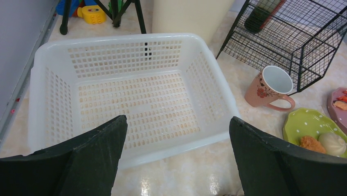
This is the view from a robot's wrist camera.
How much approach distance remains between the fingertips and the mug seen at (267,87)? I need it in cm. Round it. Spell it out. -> twenty centimetres
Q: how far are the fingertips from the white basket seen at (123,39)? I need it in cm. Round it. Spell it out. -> twenty-nine centimetres
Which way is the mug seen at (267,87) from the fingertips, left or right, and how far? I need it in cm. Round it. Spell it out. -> twenty-one centimetres to the right
